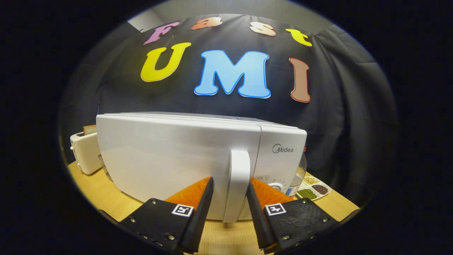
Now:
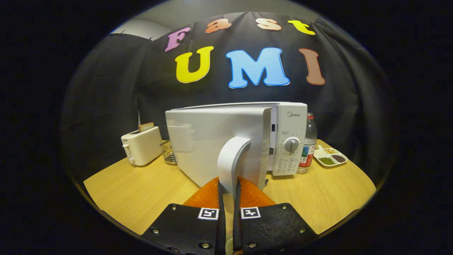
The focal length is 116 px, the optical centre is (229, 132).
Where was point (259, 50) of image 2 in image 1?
[242, 53]
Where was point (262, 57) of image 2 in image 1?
[243, 61]
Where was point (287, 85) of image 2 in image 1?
[267, 98]
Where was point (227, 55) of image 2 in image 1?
[202, 54]
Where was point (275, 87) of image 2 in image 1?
[251, 99]
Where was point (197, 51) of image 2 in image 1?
[172, 46]
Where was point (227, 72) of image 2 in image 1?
[196, 74]
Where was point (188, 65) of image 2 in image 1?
[156, 61]
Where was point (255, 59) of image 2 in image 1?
[234, 63]
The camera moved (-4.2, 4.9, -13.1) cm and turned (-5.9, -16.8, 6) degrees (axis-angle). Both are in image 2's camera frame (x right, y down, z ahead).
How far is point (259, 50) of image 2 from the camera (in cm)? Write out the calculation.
Match in image 1: (242, 53)
Lens distortion: too large to triangulate
Depth ≈ 50.4 cm
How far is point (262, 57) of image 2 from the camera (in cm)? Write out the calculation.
Match in image 1: (243, 61)
Lens distortion: too large to triangulate
Depth ≈ 51.2 cm
